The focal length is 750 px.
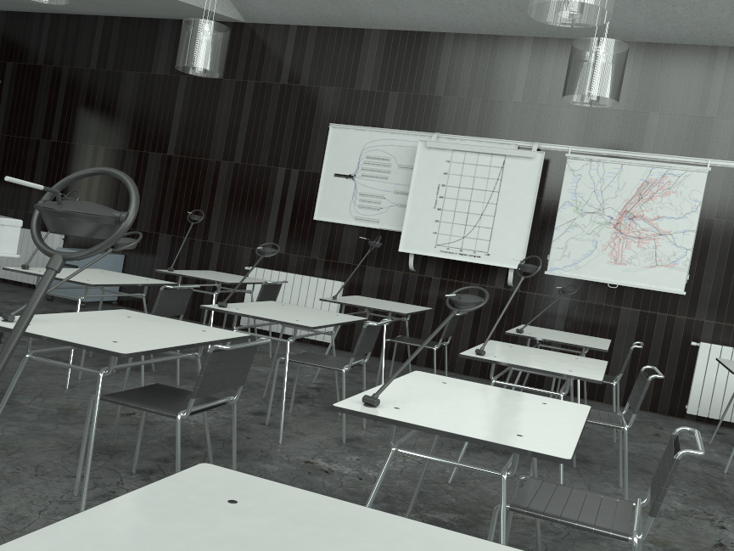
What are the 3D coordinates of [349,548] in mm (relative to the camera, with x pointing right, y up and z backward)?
(-29, -447, -1240)

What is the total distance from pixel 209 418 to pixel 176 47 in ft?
17.6

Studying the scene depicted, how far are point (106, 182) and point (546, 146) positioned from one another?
193 inches

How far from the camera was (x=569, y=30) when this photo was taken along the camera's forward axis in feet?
22.4

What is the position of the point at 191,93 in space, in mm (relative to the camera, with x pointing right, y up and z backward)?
(-1930, 1995, -8257)

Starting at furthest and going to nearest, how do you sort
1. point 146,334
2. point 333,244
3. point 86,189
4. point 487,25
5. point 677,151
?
point 86,189, point 333,244, point 487,25, point 677,151, point 146,334

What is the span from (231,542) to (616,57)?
4.32 metres

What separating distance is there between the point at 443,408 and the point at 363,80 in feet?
18.8

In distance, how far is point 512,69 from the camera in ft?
23.3

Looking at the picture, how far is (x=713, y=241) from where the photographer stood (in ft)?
21.2

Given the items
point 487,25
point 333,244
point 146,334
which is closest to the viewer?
point 146,334

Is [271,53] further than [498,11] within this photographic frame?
Yes

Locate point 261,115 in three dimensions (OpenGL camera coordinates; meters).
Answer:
(-1.11, 1.70, -7.96)

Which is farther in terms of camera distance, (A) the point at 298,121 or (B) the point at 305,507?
(A) the point at 298,121

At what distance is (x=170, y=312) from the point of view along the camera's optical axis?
4.83m

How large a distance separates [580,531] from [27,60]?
8425mm

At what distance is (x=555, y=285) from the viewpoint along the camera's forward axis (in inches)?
272

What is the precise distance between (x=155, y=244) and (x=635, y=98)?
5177mm

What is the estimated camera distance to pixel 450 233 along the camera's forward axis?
7.01 m

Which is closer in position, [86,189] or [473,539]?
[473,539]

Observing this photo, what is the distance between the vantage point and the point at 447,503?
351cm

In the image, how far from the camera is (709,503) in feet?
13.5

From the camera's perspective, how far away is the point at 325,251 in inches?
302
